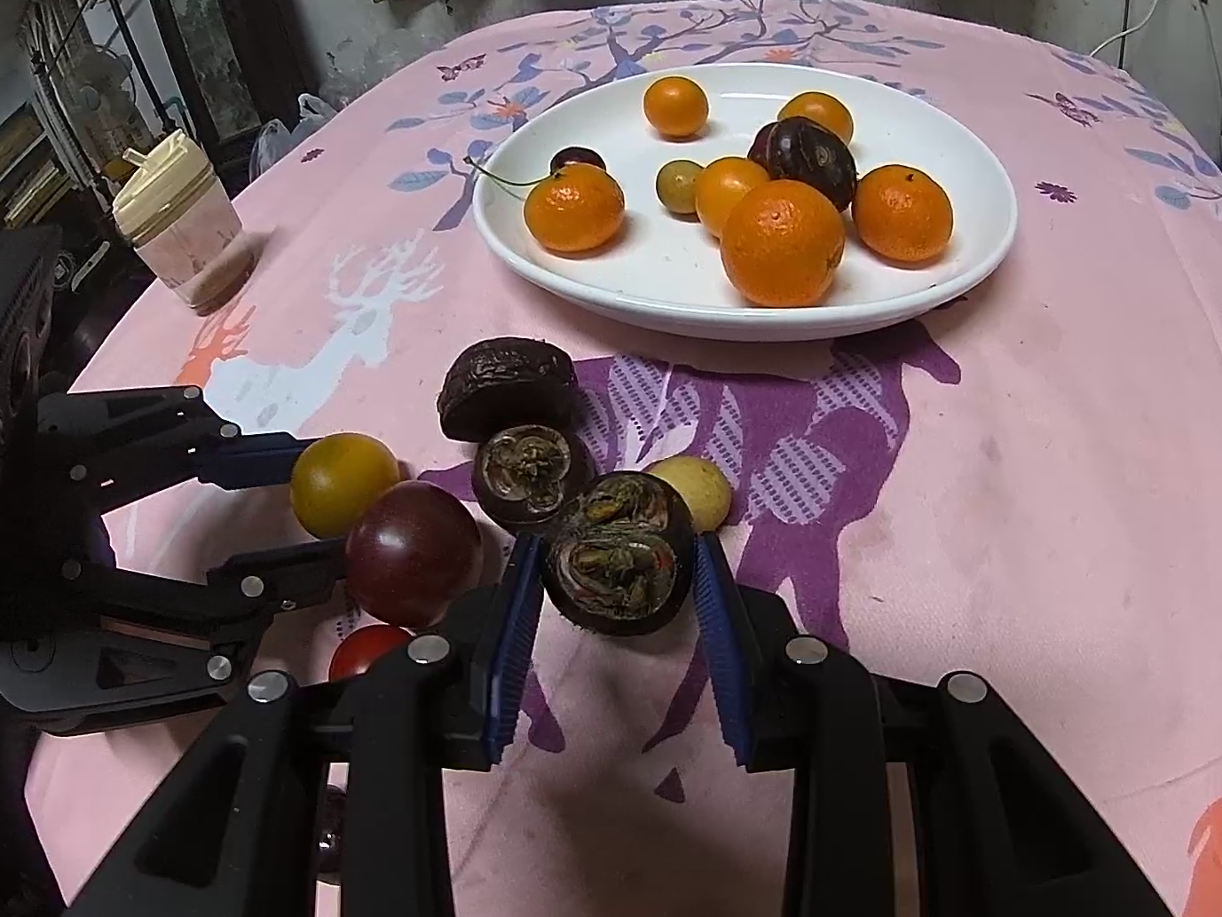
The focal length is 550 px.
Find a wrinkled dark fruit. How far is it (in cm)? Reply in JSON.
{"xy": [623, 543], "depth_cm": 11.0}
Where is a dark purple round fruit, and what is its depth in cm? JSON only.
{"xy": [579, 151], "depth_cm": 25.3}
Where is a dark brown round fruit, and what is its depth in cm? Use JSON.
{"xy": [416, 548], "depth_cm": 13.0}
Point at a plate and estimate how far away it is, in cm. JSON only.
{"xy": [662, 279], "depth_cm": 21.5}
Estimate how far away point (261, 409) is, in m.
0.226
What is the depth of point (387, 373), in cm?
22.1
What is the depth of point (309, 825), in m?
0.050
